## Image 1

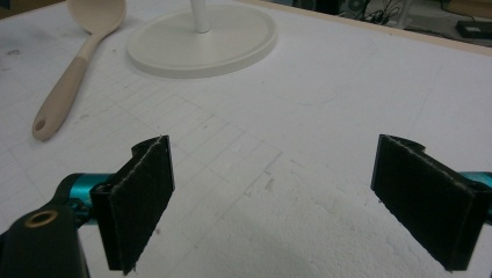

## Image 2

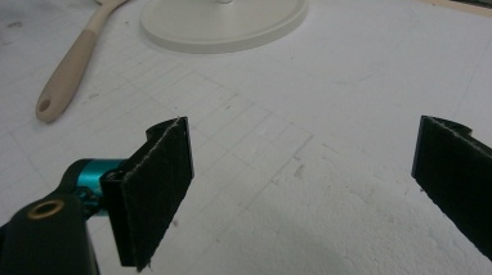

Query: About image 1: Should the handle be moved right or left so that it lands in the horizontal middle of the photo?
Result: right
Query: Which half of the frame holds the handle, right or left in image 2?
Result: left
